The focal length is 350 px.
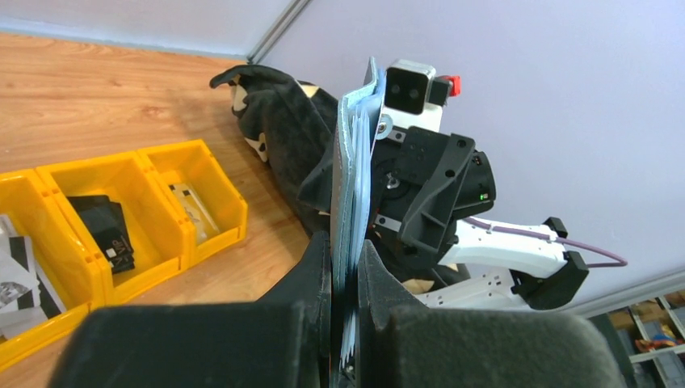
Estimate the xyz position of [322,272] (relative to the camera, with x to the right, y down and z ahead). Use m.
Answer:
(-0.008, 0.022, 0.102)

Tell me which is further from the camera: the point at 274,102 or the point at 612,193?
the point at 612,193

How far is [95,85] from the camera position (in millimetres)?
586

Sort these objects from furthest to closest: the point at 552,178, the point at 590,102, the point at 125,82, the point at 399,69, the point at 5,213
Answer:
the point at 552,178, the point at 590,102, the point at 125,82, the point at 5,213, the point at 399,69

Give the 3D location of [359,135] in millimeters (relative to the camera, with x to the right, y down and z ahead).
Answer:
(3, -21, 117)

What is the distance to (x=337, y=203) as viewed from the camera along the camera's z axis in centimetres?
11.7

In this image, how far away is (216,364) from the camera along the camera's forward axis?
0.101ft

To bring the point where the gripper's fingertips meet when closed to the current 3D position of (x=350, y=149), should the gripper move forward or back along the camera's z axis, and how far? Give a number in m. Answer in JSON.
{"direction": "back", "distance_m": 0.036}

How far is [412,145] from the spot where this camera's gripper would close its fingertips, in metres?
0.18

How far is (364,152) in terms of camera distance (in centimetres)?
11.6

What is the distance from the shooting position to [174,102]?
69.7 cm

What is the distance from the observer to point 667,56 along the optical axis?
642 mm

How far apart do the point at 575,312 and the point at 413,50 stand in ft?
2.43

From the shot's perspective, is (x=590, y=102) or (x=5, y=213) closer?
(x=5, y=213)

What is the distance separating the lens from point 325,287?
0.09m

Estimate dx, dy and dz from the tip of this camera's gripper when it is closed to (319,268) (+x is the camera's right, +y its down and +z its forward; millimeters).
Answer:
(-8, 3, -46)

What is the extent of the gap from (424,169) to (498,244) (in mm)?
215

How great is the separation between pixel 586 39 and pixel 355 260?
2.684ft

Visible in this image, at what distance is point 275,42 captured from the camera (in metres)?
0.99

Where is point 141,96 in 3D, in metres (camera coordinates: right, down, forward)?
(-0.386, -0.188, 0.644)

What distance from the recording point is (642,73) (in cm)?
66.4

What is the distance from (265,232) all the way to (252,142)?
0.19 m

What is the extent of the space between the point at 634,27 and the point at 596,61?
7.6cm

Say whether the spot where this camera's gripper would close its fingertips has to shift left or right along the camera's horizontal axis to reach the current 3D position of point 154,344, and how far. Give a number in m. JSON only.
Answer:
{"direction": "left", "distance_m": 0.017}

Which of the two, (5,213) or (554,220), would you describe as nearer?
(5,213)

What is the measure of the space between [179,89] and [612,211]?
0.96 m

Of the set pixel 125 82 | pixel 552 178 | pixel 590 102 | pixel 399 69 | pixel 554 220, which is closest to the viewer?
pixel 399 69
